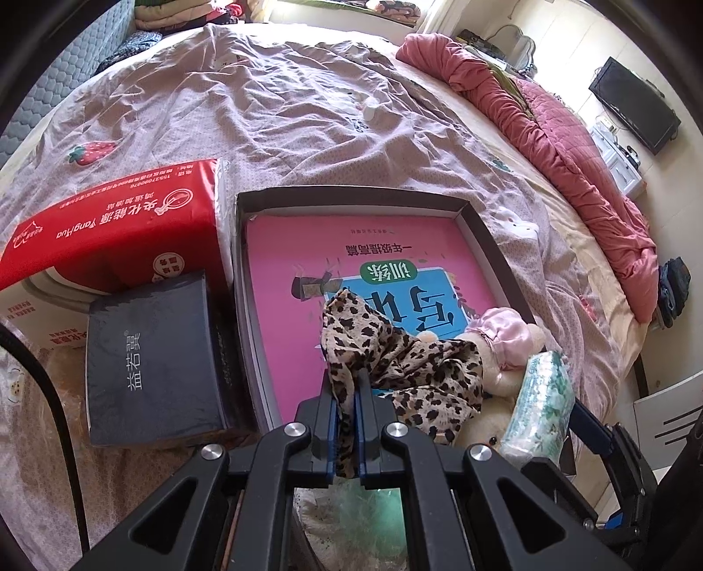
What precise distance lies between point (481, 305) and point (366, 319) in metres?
0.15

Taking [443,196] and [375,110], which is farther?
[375,110]

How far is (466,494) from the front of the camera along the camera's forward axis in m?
0.06

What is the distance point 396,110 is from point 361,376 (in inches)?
17.94

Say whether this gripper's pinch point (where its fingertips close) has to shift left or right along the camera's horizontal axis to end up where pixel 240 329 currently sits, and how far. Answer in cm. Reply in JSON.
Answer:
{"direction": "left", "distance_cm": 5.4}

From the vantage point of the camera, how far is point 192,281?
11.0 cm

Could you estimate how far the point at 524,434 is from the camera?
108mm

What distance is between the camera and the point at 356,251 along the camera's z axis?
206mm

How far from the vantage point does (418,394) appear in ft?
0.38

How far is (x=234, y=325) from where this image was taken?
13.7 centimetres

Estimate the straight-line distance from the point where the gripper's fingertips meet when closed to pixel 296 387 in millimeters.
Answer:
39

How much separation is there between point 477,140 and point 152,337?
581 millimetres

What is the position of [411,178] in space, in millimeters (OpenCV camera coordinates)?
(74, -153, 287)

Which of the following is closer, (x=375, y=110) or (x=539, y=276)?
(x=539, y=276)

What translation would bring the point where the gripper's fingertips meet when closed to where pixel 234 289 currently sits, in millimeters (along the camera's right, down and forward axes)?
(-62, -45, 7)

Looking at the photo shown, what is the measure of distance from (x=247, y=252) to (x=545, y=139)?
82.5cm

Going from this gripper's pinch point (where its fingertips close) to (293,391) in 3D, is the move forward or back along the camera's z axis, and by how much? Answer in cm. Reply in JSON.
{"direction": "forward", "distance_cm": 2.0}

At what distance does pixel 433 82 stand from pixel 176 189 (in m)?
0.92

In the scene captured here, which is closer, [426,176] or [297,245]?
[297,245]

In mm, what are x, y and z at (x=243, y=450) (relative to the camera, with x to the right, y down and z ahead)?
(-32, 43, 69)

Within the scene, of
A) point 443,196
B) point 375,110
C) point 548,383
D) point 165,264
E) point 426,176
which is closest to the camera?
point 165,264

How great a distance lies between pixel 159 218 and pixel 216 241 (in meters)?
0.03

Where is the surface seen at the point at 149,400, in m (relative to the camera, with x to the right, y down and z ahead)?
(-0.081, 0.038, 0.082)

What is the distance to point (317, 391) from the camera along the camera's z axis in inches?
6.08

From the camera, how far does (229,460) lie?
63 millimetres

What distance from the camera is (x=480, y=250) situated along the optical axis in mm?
243

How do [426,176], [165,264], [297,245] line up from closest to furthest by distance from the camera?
[165,264]
[297,245]
[426,176]
